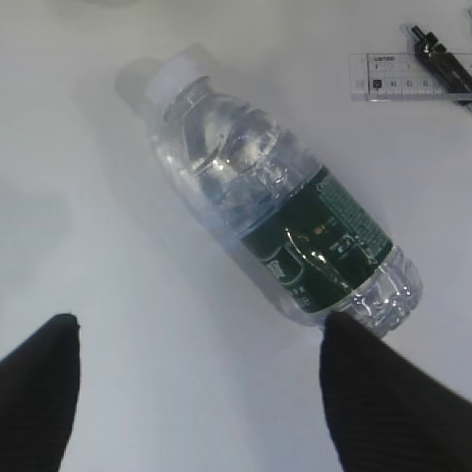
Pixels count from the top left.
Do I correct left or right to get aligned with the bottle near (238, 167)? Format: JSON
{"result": "right"}
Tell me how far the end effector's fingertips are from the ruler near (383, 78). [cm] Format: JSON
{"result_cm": 24.1}
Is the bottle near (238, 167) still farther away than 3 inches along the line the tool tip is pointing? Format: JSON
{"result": true}
